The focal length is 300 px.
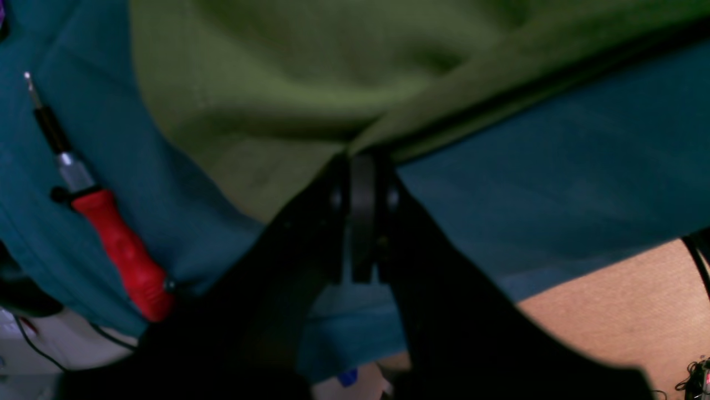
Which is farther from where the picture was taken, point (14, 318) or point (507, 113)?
point (14, 318)

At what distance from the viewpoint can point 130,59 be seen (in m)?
0.117

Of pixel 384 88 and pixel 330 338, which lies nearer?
pixel 384 88

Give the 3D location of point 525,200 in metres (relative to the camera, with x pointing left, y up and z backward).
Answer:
(-0.059, 0.001, -0.108)

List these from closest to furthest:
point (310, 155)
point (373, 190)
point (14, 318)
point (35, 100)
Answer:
point (373, 190) < point (310, 155) < point (35, 100) < point (14, 318)

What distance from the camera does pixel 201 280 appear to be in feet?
0.574

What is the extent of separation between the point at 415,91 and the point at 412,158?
2.4 centimetres

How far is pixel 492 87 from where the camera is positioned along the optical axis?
0.302 feet

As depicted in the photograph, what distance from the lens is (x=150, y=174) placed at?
0.475 feet

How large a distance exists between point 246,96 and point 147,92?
0.047 meters

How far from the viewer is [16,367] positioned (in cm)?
35.6

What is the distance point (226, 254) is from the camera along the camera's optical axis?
159 mm

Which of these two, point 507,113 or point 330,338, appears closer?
point 507,113

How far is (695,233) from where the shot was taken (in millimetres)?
101

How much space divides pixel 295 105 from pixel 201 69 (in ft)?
0.127

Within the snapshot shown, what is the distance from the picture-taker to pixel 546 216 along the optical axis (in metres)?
0.109

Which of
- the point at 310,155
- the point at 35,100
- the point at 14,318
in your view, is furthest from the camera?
the point at 14,318

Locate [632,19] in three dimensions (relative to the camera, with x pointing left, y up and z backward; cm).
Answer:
(-7.1, 4.8, -7.7)

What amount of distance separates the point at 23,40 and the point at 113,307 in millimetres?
153

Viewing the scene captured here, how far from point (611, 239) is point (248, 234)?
0.499 feet

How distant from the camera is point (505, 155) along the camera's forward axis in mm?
104

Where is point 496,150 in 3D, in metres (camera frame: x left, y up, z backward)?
(-0.047, 0.018, -0.104)

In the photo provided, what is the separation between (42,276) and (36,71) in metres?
0.128
